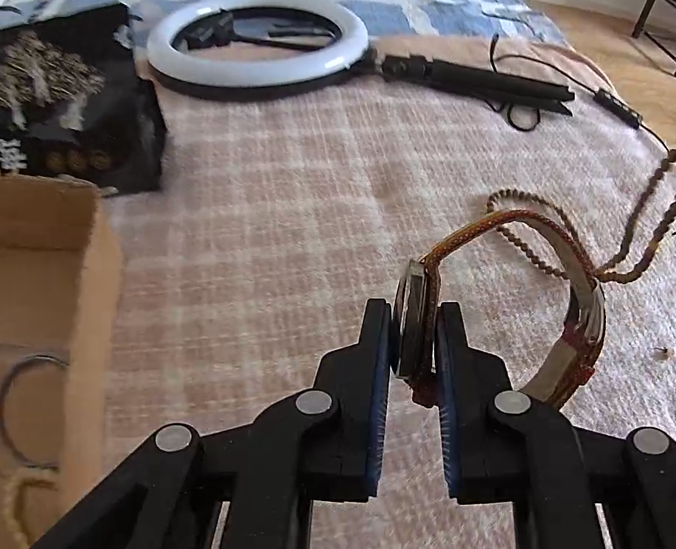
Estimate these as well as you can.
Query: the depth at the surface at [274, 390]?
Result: 10 inches.
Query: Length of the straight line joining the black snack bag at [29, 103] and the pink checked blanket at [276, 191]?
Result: 8 inches.
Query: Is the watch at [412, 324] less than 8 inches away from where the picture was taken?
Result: Yep.
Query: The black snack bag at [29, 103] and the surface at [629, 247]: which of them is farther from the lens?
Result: The surface at [629, 247].
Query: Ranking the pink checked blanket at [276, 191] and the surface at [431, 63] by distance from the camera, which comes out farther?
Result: The surface at [431, 63].
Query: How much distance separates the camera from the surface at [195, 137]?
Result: 14 inches.
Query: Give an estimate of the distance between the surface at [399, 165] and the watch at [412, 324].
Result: 11 inches.
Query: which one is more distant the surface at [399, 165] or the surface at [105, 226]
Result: The surface at [399, 165].
